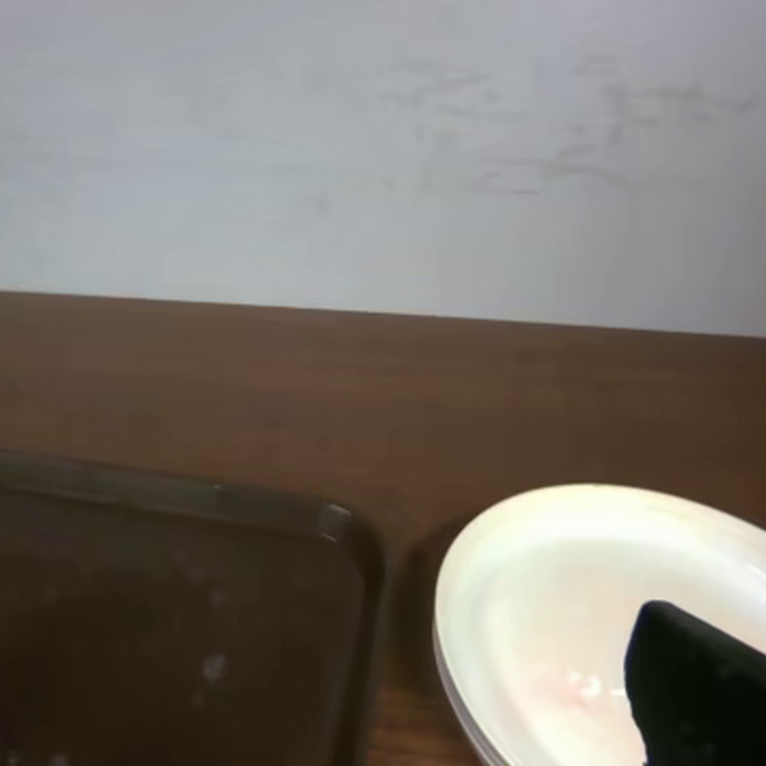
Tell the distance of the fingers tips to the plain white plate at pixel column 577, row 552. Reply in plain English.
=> About 28.9 cm.
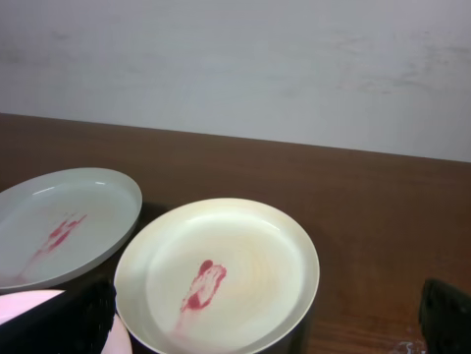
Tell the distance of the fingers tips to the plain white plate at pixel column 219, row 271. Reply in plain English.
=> About 23.1 cm.
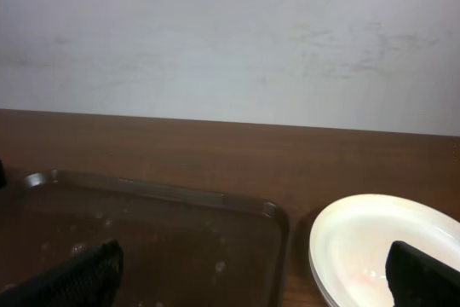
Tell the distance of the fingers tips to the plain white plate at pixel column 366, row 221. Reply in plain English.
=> About 28.9 cm.
